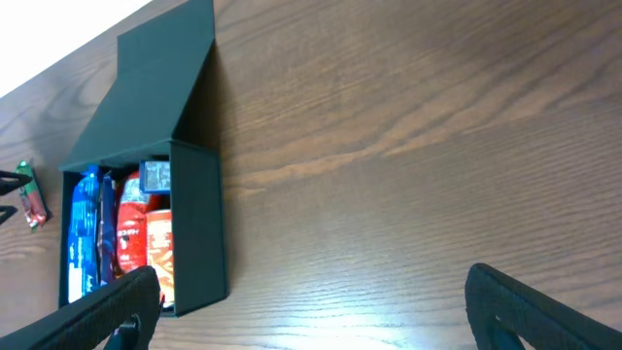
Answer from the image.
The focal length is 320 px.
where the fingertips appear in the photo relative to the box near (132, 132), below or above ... Below.
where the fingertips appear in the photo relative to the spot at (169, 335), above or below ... Above.
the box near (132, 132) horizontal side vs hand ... Left.
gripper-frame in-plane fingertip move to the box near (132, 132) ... Left 8.4 in and down 1.6 in.
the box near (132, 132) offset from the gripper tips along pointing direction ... 11.4 in.
